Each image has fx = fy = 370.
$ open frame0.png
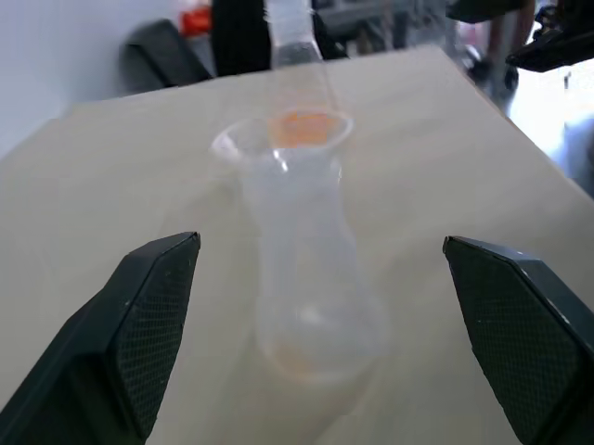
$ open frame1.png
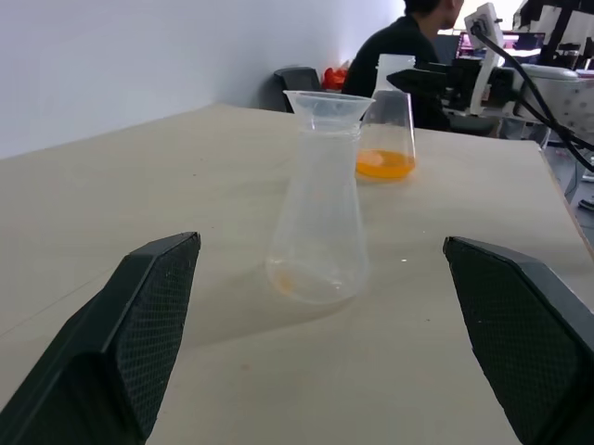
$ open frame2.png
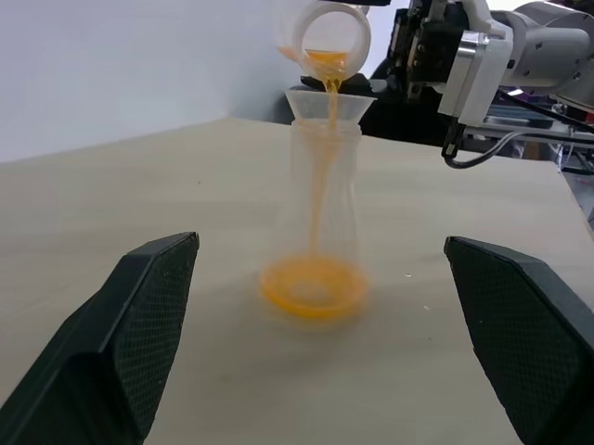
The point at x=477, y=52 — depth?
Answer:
approximately 7.9 inches
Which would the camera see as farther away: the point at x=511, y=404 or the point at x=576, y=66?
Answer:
the point at x=576, y=66
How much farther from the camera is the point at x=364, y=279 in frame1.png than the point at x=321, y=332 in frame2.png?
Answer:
2.0 inches
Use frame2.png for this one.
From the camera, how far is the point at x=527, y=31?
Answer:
approximately 9.2 inches
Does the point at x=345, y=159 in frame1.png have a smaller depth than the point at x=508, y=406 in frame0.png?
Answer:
no
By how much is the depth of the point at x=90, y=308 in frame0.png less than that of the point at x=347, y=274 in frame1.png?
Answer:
8.7 inches
